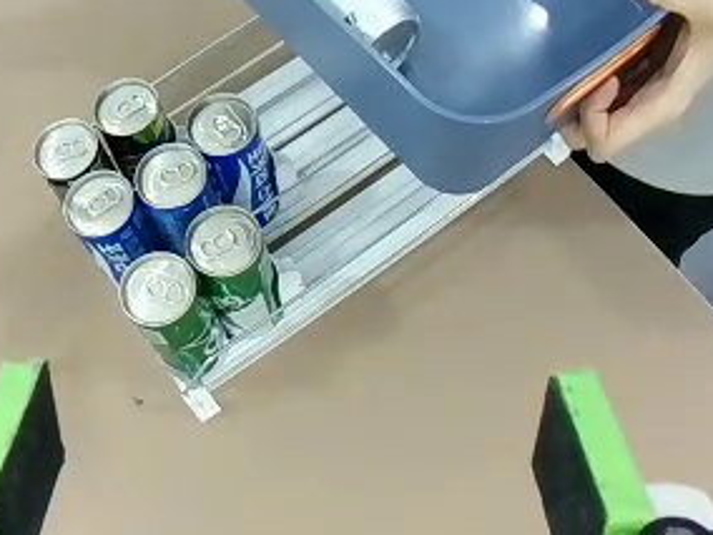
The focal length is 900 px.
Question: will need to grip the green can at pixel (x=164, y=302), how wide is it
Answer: 4.5 cm

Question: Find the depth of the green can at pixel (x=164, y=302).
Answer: 57.8 cm

